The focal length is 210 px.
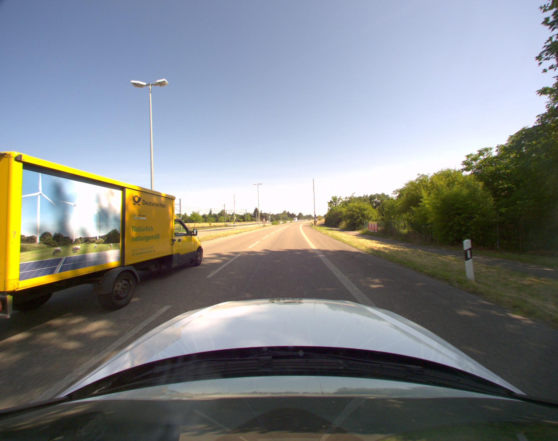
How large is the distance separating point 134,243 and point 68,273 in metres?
1.28

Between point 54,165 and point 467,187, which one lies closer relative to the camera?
point 54,165

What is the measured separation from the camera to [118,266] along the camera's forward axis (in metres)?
3.63

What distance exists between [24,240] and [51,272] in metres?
0.50

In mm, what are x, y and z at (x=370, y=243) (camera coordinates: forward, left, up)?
(13242, -5531, -1516)

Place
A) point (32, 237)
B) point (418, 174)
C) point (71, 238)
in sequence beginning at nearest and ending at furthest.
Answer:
1. point (32, 237)
2. point (71, 238)
3. point (418, 174)

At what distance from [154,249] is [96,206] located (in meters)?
1.79

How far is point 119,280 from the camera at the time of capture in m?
4.24

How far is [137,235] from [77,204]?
4.26 feet

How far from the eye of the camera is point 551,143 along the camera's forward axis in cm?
1071

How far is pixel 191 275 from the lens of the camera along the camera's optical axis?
5930 millimetres

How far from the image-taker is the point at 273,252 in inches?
390

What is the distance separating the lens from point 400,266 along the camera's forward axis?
6.58 m

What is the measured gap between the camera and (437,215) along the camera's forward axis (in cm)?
1405

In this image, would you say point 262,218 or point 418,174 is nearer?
point 418,174

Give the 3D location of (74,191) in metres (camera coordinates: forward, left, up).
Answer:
(2.86, 2.85, 0.38)

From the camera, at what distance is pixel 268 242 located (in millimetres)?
14247

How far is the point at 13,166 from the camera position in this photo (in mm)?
2273

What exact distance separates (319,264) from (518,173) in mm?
17366

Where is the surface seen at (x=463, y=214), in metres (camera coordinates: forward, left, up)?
(12.67, -10.93, 0.27)

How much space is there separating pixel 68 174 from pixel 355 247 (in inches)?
425

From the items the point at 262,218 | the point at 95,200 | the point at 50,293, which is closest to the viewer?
the point at 50,293

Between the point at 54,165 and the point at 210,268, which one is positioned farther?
the point at 210,268
